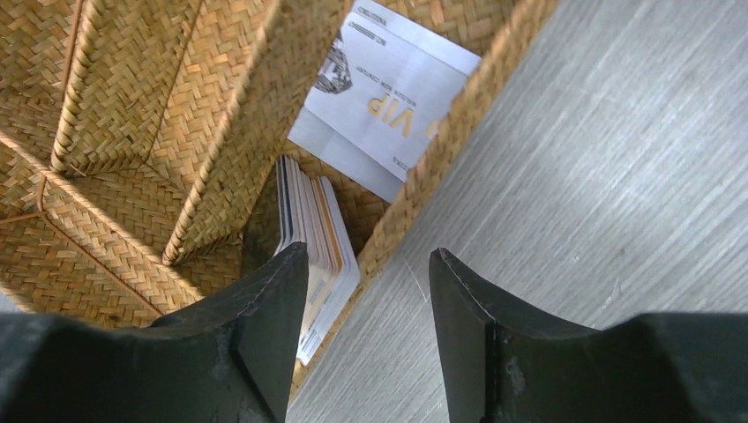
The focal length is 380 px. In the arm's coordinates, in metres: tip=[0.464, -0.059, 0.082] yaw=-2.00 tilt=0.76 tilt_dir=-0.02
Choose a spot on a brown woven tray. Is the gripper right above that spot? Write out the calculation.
Brown woven tray: pixel (138, 154)
Spot straight below the gripper: (373, 251)
Gap right in the picture ≈ -0.181 m
Gap up in the picture ≈ 0.034 m
Picture right, in the arm's axes = (cos(yaw), sin(yaw)) = (cos(-2.00), sin(-2.00)) = (-0.416, -0.909)
Picture up, in the arm's axes = (-sin(yaw), cos(yaw)) = (0.909, -0.416)
Move = gap right × picture right + gap up × picture up = -0.181 × (-0.416, -0.909) + 0.034 × (0.909, -0.416) = (0.106, 0.150) m
Goal = tip + move = (0.464, -0.059) + (0.106, 0.150) = (0.570, 0.091) m
Distance to move = √(0.106² + 0.150²) = 0.184 m
Lined up (within 0.02 m)? 0.184 ≥ 0.02, so no
